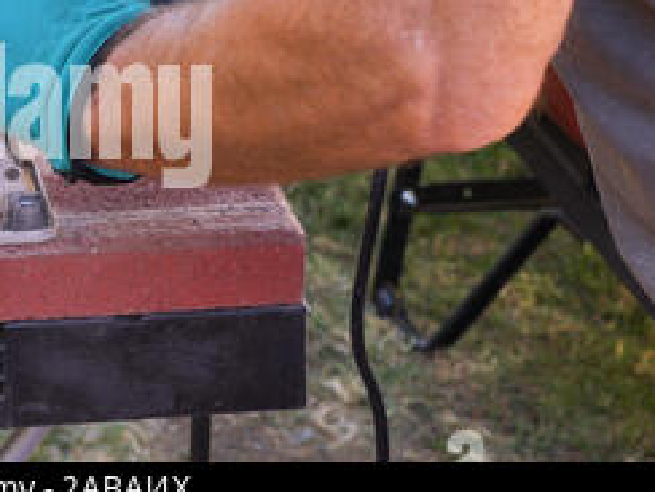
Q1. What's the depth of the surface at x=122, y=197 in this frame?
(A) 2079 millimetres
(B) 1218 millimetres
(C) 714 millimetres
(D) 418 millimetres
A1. B

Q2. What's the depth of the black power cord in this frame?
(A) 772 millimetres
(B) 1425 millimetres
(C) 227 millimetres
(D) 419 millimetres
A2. B

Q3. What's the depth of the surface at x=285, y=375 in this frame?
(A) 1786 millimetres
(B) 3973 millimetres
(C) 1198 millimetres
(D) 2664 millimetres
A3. C

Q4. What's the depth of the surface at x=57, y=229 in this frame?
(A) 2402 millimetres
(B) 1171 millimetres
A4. B

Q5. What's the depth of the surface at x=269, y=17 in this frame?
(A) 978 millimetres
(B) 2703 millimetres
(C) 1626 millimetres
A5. A

